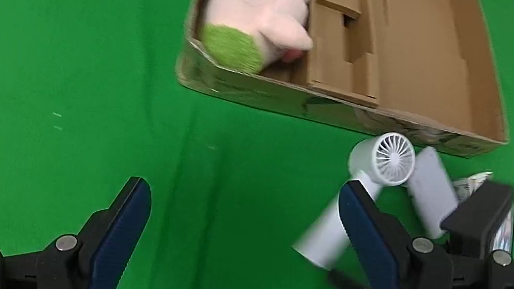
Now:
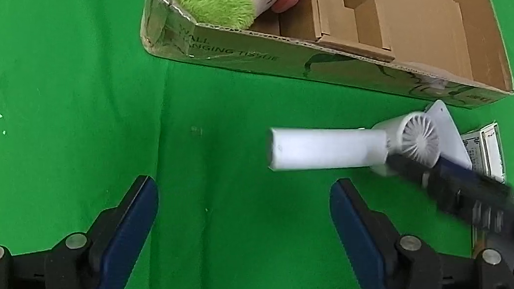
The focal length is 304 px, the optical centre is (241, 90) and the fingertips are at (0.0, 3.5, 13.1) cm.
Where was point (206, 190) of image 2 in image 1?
[213, 195]
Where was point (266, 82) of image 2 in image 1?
[271, 117]
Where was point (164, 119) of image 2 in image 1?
[187, 136]
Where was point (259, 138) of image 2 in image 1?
[261, 160]
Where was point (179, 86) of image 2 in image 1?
[202, 113]
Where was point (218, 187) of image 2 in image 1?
[223, 193]
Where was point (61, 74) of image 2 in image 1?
[111, 90]
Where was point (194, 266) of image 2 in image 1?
[193, 255]
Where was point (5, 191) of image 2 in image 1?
[50, 172]
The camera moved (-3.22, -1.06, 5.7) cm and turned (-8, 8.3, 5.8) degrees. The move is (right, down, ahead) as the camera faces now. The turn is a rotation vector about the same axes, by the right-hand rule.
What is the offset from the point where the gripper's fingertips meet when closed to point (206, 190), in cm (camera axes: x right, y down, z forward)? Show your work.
Same point in image 1: (213, 195)
Lens distortion: too large to triangulate
Depth ≈ 22.4 cm
Right of the camera ≈ -2.7 cm
Down from the camera ≈ 7.7 cm
Offset = (right, down, depth) - fingertips = (-2.7, 7.7, 22.4) - (0.0, 3.5, 13.1) = (-2.7, 4.2, 9.3) cm
Between the fingers? no
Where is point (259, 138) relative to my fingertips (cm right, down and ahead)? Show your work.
Same point in image 1: (261, 160)
Lens distortion: small
With the camera's turn undone = (261, 160) rotated by (8, -8.3, -5.8) degrees = (222, 116)
Shift in x = 222 - 259 = -37 px
Pixels from centre = 222 - 241 = -19 px
Depth = (focal length · move right - pixels from centre · move ahead) / shift = (304 · (-3.22) - (-19) · 5.7) / (-37) = (-978.88 - (-108.3)) / (-37) = -870.58 / (-37) = 23.5 cm
Right of the camera = (x - centre x) · depth / focal length = (259 - 241) · 23.5 / 304 = 1.4 cm
Down from the camera = (y - centre y) · depth / focal length = (138 - 90) · 23.5 / 304 = 3.7 cm
Offset = (right, down, depth) - fingertips = (1.4, 3.7, 23.5) - (0.0, 3.5, 13.1) = (1.4, 0.2, 10.4) cm
Between the fingers? no
